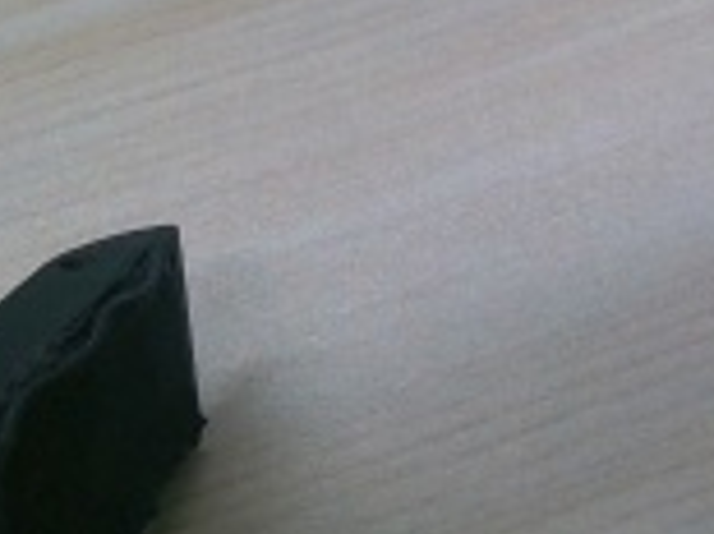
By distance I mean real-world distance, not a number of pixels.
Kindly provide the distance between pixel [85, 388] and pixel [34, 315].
8 millimeters
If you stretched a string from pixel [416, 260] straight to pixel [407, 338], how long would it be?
10 millimeters
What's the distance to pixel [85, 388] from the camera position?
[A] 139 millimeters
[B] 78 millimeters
B
